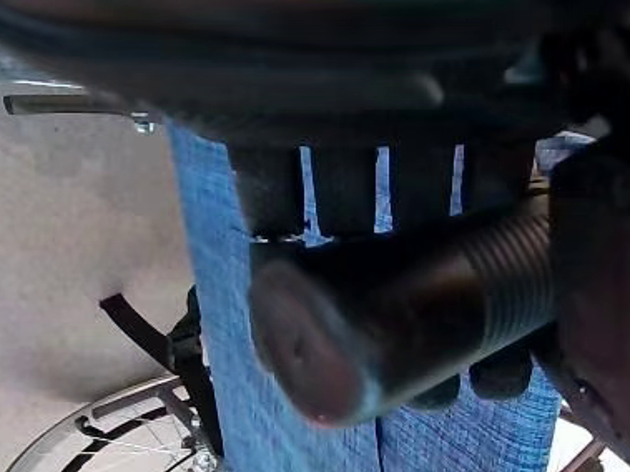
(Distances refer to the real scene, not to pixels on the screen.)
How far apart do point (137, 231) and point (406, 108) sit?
32.03 inches

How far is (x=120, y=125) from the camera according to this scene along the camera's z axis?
797 mm

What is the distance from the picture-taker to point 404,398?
0.263 ft

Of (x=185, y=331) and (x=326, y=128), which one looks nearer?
(x=326, y=128)

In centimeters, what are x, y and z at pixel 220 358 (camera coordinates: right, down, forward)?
(-9.5, 12.3, 51.7)

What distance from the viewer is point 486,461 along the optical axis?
0.760 ft

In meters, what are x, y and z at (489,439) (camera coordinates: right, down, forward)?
(0.085, 0.100, 0.228)

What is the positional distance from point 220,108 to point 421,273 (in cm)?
3.9

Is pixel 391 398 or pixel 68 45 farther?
pixel 391 398

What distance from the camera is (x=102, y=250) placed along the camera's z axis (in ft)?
2.65

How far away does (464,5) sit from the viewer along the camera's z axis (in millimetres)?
52

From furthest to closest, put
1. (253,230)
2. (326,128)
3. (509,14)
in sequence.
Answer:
(253,230) → (326,128) → (509,14)

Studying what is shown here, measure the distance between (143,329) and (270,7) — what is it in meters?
0.85

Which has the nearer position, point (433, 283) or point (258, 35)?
point (258, 35)

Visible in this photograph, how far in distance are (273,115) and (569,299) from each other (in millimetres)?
55

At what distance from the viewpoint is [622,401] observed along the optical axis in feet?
0.24

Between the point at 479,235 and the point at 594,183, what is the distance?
29 millimetres

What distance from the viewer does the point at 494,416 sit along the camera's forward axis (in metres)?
0.22

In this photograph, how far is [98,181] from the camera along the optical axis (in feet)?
2.60

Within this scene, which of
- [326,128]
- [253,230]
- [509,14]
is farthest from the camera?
[253,230]

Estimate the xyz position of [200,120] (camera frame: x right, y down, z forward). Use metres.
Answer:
(-0.015, -0.015, 0.073)

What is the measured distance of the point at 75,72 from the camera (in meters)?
0.06

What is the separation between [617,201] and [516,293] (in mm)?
29
